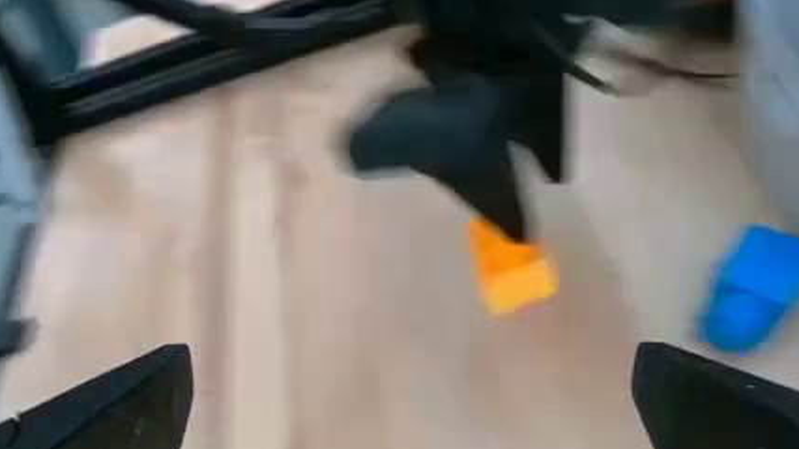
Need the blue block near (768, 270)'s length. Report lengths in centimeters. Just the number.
6.1

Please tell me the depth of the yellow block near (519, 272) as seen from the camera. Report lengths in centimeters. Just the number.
28.1

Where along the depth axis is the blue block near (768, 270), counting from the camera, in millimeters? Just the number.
279

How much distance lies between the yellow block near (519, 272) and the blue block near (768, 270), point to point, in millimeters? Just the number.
116

